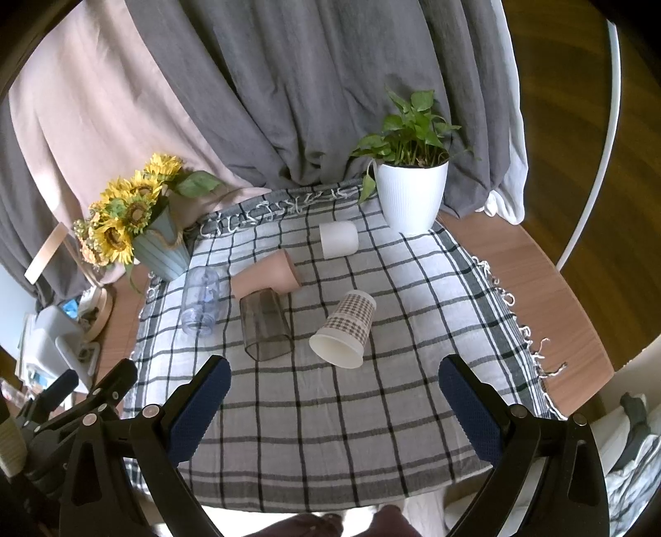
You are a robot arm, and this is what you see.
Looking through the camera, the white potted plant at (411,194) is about 41.0 centimeters away.
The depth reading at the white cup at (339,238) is 44.2 centimeters.
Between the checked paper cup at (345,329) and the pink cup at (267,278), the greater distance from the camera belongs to the pink cup.
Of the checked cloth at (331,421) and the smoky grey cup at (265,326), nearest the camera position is the checked cloth.
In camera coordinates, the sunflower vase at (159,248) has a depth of 45.4 centimeters.
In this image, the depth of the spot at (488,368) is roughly 30.0 centimeters.
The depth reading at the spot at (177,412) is 6.4 centimeters.
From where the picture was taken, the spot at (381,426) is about 28.4 centimeters away.
